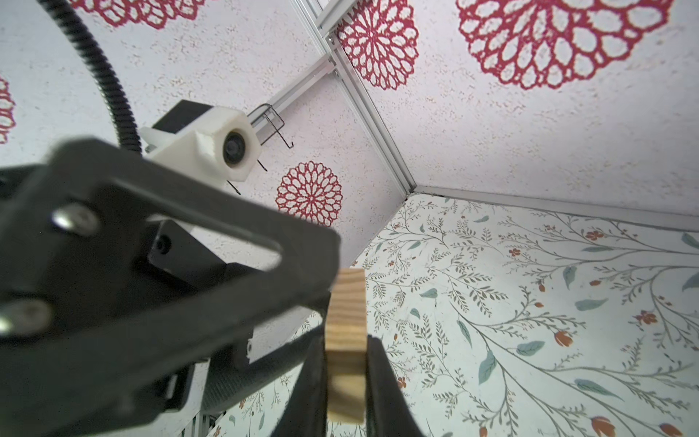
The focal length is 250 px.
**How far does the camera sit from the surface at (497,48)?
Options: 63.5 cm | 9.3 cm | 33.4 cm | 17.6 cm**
33.4 cm

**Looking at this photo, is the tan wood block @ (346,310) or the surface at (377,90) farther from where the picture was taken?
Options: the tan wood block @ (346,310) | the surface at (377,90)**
the surface at (377,90)

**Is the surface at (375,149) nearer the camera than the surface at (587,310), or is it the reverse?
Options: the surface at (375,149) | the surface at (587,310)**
the surface at (587,310)

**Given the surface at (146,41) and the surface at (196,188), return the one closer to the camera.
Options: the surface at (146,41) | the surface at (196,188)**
the surface at (196,188)

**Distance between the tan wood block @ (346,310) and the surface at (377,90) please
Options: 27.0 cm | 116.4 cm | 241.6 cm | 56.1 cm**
56.1 cm

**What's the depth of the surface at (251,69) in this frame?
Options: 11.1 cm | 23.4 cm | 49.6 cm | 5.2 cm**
49.6 cm

